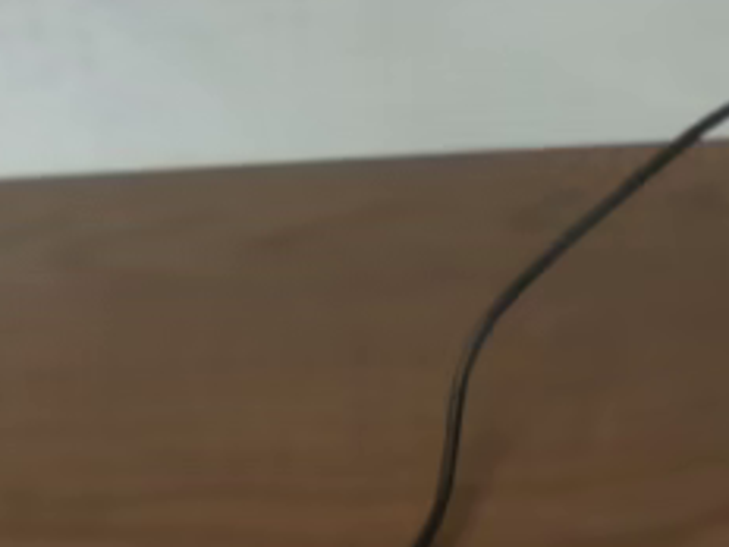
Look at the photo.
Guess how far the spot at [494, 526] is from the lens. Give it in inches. Roughly 13.3 in.
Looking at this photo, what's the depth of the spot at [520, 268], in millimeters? Looks like 488 mm.
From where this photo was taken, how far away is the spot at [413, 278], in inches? Somewhere near 19.4 in.
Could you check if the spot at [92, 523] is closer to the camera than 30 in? yes
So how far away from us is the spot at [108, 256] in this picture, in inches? Looks like 21.9 in.
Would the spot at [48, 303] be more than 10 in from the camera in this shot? yes
